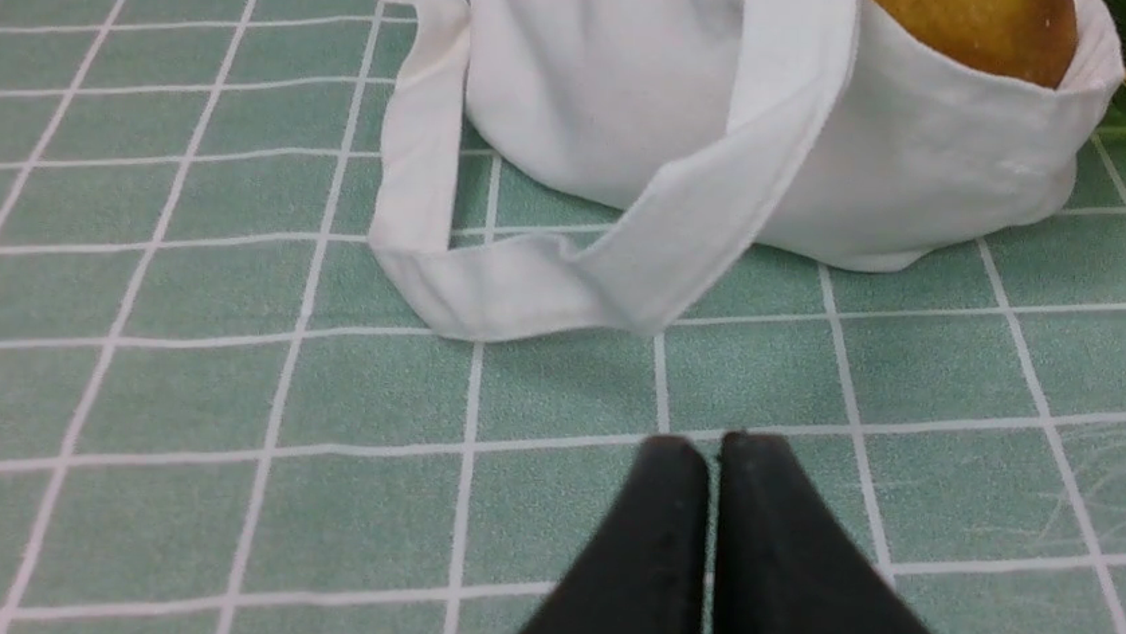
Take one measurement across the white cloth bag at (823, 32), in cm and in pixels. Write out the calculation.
Real span ≈ 20.6 cm
Edge pixels: (416, 32), (1115, 32)
Span in pixels = 1115 - 416 = 699 px
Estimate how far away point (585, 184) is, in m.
0.34
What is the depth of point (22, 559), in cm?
27.0
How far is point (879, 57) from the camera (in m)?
0.27
